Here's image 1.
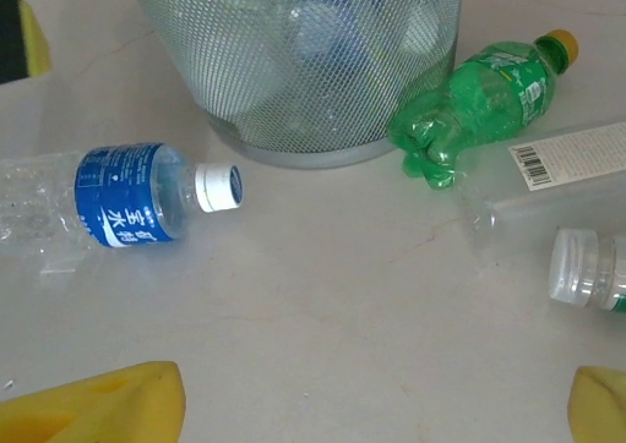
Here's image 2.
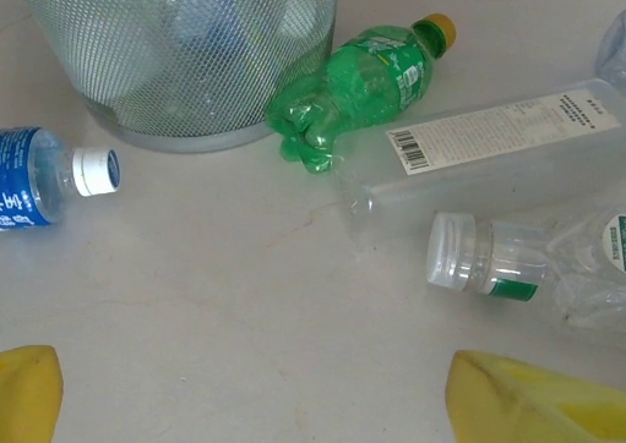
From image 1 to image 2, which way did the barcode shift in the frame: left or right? Left
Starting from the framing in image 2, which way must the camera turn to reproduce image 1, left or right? Left
